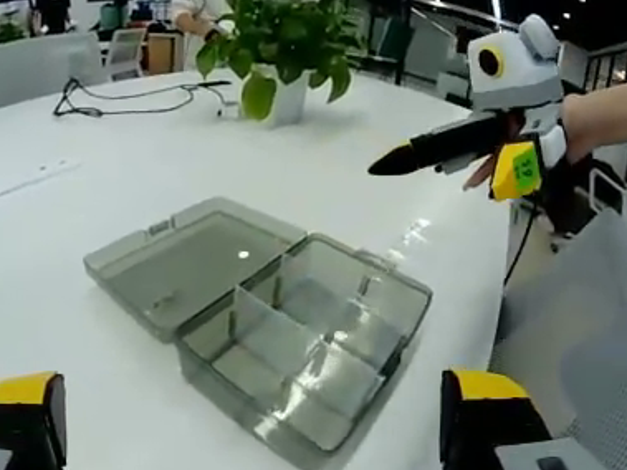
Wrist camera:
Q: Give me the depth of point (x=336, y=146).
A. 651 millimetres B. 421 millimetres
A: A
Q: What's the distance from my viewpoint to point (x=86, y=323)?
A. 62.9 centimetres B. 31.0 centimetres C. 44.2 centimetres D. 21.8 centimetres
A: D
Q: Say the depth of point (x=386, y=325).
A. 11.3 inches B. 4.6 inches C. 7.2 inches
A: A
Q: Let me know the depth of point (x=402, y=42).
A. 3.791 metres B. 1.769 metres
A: B
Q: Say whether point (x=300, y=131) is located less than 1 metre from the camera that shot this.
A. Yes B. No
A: A
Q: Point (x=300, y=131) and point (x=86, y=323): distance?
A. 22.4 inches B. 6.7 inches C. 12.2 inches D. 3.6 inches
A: A
